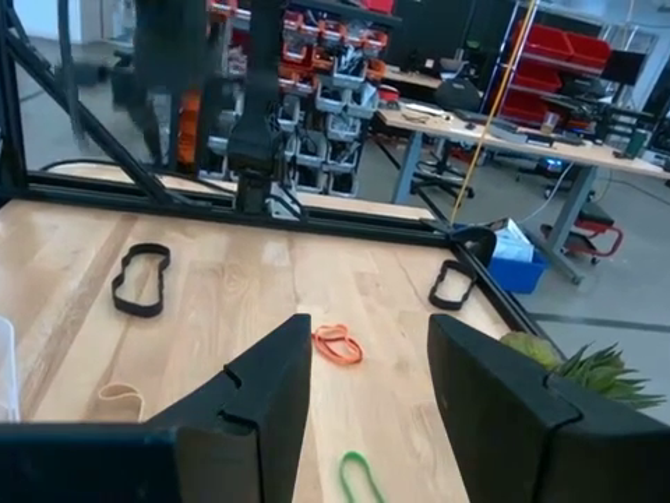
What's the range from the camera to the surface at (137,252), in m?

About 0.598 m.

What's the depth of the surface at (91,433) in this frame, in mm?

That's 35 mm.

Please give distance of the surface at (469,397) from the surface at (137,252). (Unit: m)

Around 0.592 m.

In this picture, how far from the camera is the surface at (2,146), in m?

Somewhere near 0.615 m.

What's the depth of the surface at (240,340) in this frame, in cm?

The depth is 49.5 cm.

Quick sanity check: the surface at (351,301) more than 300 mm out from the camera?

Yes.

